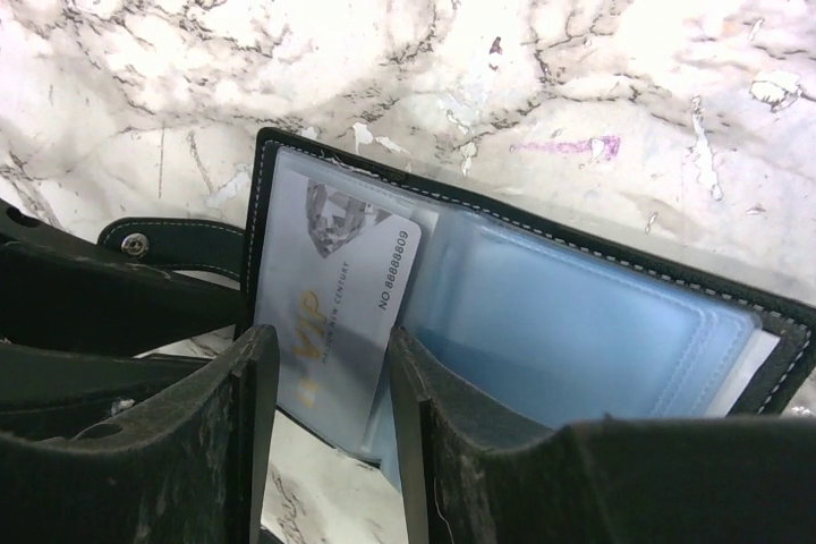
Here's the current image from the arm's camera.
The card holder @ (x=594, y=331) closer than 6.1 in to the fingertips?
Yep.
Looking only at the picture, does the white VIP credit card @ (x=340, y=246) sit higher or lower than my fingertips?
Higher.
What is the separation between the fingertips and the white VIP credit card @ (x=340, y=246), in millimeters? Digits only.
28
